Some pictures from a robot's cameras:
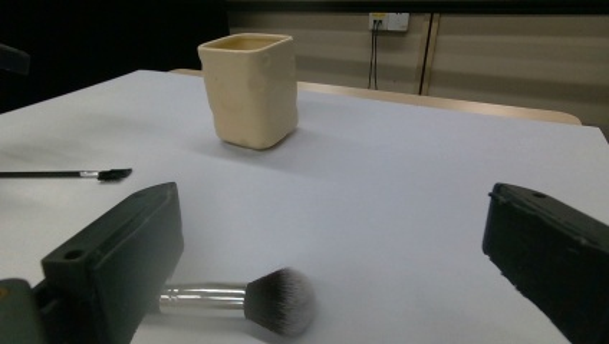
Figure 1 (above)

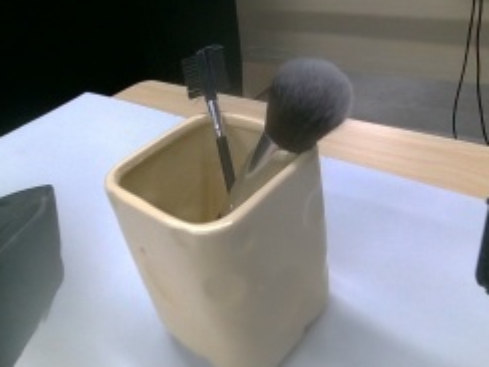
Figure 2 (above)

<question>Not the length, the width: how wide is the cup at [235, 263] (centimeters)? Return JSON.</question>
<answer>{"estimate_cm": 9.9}</answer>
